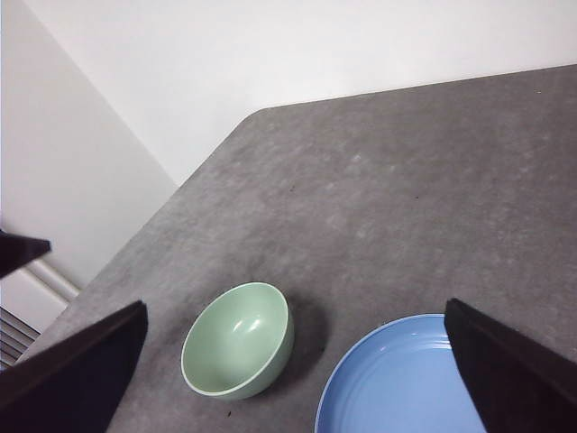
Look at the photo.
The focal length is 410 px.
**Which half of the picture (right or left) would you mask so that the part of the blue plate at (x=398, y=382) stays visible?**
left

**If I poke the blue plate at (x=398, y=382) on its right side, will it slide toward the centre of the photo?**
yes

